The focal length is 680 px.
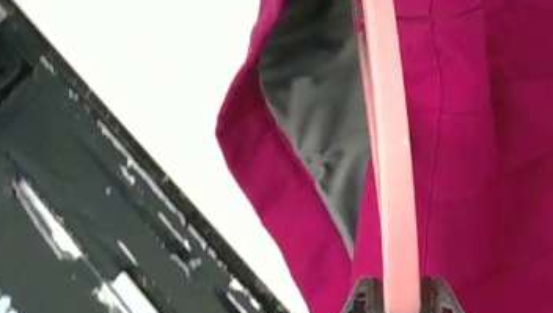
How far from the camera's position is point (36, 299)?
442 mm

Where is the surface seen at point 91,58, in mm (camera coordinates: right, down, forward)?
(-119, -63, 493)

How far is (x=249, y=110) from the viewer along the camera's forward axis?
0.40 meters

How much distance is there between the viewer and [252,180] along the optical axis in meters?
0.41

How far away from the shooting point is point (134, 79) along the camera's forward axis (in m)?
0.48

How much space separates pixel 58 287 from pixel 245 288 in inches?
4.68

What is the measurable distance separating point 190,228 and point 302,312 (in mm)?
89

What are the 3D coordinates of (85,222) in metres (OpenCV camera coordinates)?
(-0.115, 0.042, 0.451)

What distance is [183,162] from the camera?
444 millimetres

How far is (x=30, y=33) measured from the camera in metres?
0.52

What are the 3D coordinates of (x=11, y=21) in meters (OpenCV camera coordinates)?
(-0.178, -0.092, 0.525)

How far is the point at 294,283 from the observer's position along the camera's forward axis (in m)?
0.39

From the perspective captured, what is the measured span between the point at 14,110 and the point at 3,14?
0.08 meters

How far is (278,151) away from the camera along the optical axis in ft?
1.34

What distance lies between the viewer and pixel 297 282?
1.256 ft

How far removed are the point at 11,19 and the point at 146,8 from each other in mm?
101
